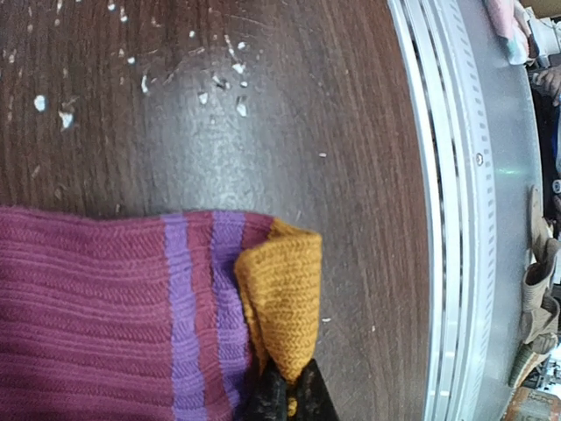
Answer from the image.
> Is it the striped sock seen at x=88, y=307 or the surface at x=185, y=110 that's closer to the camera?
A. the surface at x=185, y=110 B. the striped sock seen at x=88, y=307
B
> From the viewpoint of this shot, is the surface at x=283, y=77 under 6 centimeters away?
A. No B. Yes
A
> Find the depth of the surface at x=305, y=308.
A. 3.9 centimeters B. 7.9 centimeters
B
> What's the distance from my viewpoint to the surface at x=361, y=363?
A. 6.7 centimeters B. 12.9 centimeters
B
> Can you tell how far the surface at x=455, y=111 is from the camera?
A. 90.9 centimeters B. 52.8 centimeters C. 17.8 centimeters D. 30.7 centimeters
C
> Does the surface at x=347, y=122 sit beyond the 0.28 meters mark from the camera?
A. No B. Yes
A
